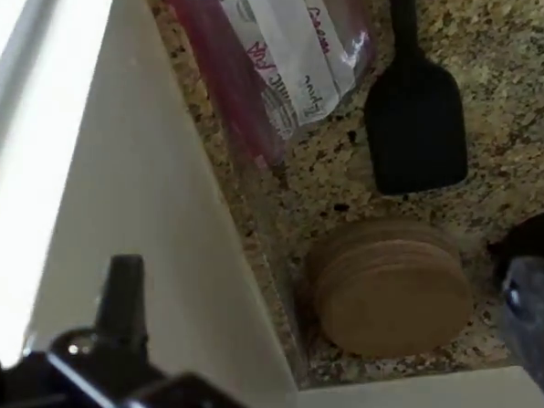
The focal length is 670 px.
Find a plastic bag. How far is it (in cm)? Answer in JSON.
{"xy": [268, 5], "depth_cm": 51.9}
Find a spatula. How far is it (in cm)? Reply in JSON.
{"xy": [414, 123], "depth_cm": 68.1}
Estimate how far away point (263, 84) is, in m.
0.562
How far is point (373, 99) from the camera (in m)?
0.667
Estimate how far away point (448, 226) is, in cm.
80.7
